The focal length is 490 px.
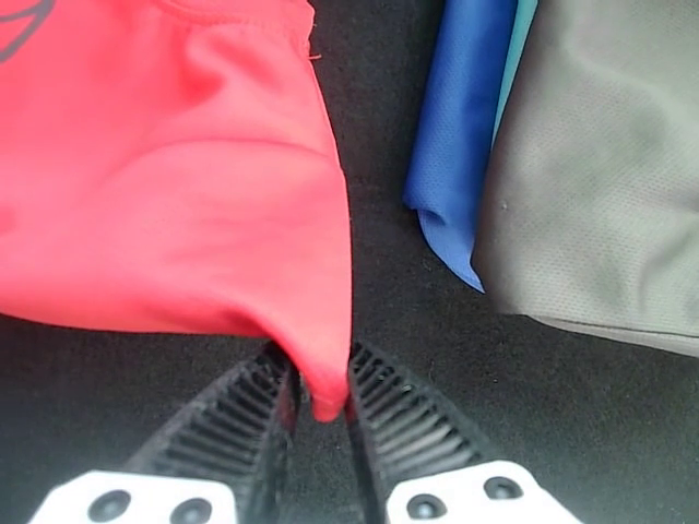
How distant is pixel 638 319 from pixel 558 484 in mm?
110

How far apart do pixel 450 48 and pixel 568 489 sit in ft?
0.641

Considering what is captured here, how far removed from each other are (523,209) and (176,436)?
0.381 feet

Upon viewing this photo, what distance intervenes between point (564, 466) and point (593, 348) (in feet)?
0.175

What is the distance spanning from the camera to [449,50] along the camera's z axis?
0.657ft

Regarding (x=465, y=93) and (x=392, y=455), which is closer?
(x=392, y=455)

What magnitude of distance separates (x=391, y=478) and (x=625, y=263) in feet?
0.346

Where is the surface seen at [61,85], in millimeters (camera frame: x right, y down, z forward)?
(-96, -57, 169)

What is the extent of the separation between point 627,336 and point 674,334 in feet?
0.048

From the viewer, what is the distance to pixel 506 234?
0.153 m

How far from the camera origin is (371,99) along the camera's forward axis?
21.0 centimetres

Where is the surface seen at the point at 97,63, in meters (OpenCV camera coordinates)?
(-0.085, -0.066, 0.172)

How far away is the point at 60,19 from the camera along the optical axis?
175 mm

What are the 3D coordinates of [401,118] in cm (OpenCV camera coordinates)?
(2.5, -5.8, 21.2)

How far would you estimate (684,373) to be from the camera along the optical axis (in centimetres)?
22.8

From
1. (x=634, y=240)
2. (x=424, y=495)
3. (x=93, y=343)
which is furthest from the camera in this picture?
(x=93, y=343)

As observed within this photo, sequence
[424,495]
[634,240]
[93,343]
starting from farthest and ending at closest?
1. [93,343]
2. [634,240]
3. [424,495]

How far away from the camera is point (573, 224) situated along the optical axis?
0.149 m

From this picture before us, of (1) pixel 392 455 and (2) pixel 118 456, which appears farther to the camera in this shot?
(2) pixel 118 456

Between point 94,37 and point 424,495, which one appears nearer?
point 424,495

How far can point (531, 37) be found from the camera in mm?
164

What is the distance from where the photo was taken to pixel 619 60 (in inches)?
6.16

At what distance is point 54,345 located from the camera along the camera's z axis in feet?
0.626
